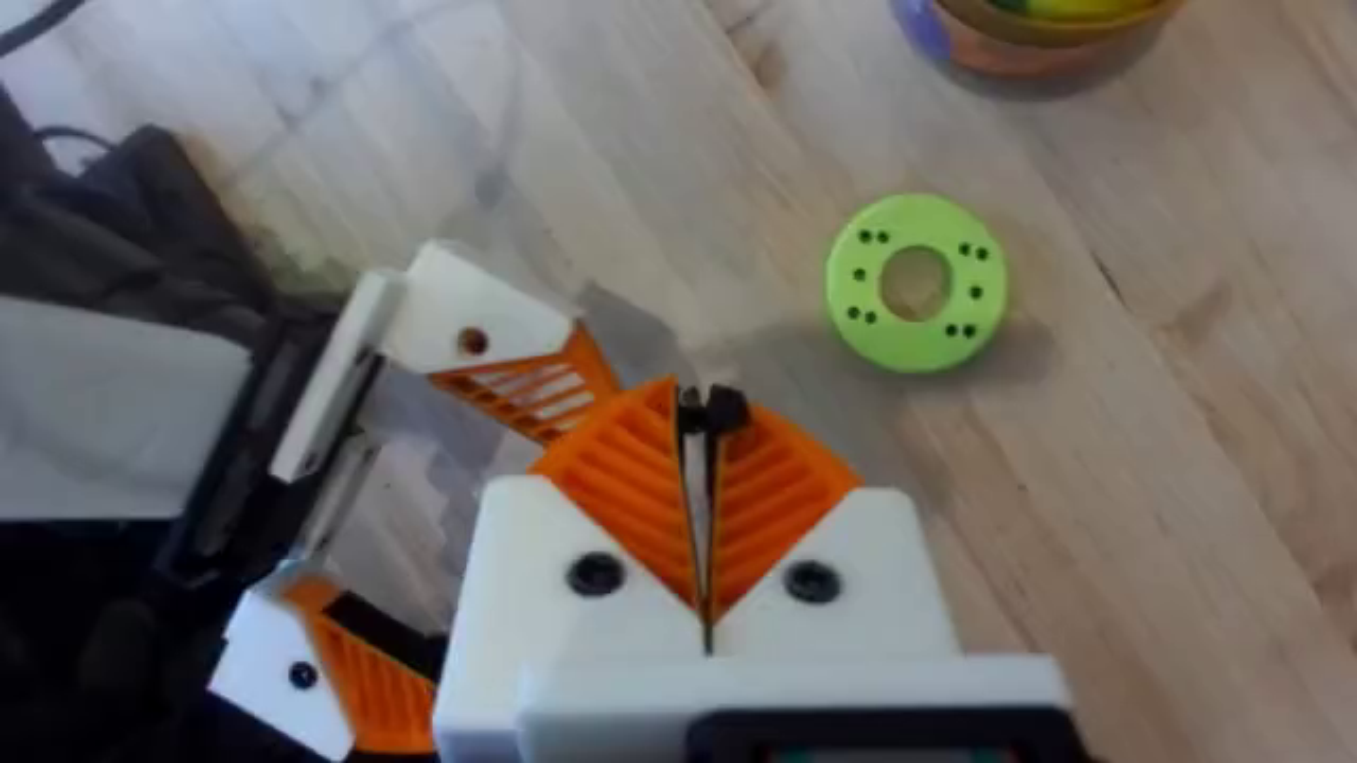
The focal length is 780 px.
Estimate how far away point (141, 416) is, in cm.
21.3
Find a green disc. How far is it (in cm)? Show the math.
Pixel: (902, 223)
Edges: (827, 284), (1006, 284)
Size in the image = 1006 - 827 = 179 px
Actual size ≈ 8.6 cm
Distance from the camera = focal length * actual size / size in the image = 780 * 8.6 / 179 = 37.5 cm
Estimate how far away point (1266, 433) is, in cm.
39.0
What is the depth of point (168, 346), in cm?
21.5
